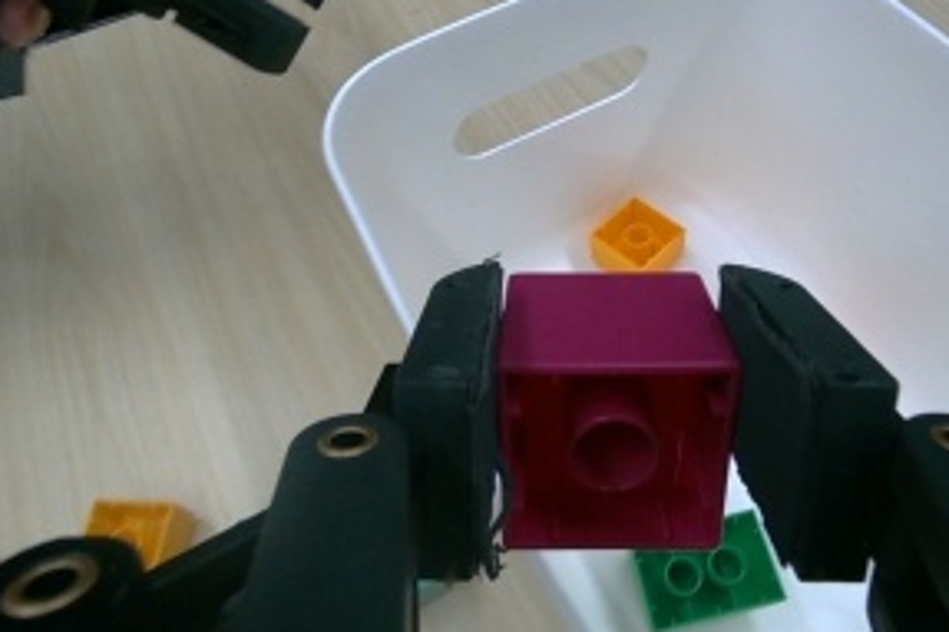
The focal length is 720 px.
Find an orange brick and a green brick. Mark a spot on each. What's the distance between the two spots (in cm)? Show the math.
Orange brick: at (636, 236), depth: about 33.4 cm
Green brick: at (705, 574), depth: about 25.3 cm
Gap across the image: about 12.5 cm
Depth gap = 33.4 - 25.3 = 8.1 cm
Straight-line distance = sqrt(gap across the image^2 + depth gap^2) = sqrt(12.5^2 + 8.1^2) = 14.9 cm
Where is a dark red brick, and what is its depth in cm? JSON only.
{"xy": [610, 405], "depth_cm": 8.9}
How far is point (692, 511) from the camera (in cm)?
9.5
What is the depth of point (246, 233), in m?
0.363
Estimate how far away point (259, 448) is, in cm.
30.5
